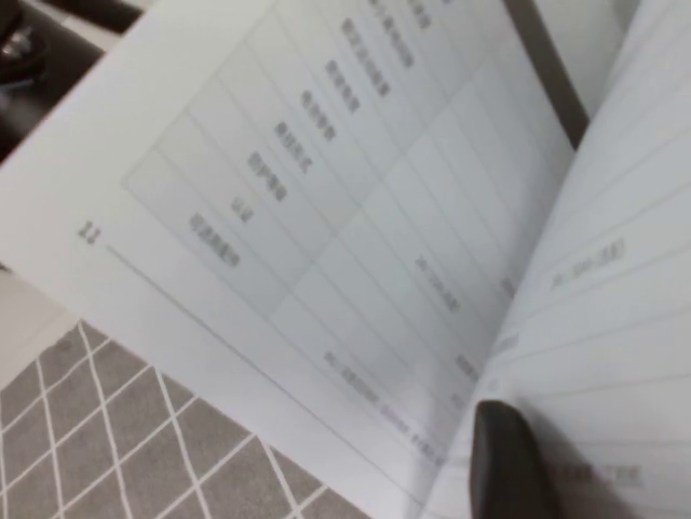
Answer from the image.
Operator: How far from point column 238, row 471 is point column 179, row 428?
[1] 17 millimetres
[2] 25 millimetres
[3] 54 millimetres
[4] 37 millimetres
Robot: [3] 54 millimetres
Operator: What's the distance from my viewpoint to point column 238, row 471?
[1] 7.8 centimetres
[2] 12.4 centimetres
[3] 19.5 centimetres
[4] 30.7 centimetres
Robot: [4] 30.7 centimetres
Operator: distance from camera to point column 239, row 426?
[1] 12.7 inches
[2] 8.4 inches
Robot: [1] 12.7 inches
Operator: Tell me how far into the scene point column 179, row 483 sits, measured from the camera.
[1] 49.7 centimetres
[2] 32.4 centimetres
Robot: [2] 32.4 centimetres
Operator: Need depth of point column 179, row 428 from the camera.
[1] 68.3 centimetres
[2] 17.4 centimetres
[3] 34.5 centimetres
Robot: [3] 34.5 centimetres
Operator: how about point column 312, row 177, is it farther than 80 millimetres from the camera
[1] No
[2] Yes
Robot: [2] Yes
